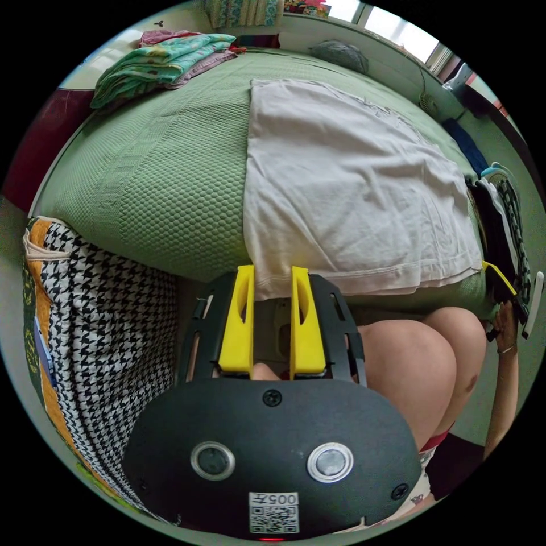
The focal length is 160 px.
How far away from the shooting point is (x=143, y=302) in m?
0.320

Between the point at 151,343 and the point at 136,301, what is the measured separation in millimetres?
136

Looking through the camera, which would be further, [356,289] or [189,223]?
[356,289]

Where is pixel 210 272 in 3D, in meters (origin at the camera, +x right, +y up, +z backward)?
(-0.077, 0.006, -0.181)

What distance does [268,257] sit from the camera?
0.163m

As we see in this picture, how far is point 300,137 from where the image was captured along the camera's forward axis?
0.160m

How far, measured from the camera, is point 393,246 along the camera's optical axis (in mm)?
171

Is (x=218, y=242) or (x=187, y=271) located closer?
(x=218, y=242)

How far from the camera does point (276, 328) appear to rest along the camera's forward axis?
53.6 centimetres

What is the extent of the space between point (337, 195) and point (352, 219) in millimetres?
32

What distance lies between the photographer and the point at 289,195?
156 mm

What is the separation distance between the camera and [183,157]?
150 mm

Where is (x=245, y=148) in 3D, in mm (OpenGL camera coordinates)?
(-37, 161, -160)

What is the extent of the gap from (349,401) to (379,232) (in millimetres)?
190

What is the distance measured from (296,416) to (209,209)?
177 millimetres

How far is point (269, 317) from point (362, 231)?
443 mm

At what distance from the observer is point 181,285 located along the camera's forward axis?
21.31 inches

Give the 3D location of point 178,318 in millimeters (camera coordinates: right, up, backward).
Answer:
(-370, -156, -531)

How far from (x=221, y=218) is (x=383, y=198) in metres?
0.206

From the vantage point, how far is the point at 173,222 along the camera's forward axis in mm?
149

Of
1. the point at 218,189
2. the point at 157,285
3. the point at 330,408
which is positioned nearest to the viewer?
the point at 330,408

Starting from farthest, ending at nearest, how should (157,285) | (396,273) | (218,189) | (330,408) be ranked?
(157,285)
(396,273)
(218,189)
(330,408)

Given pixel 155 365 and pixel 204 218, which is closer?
pixel 204 218
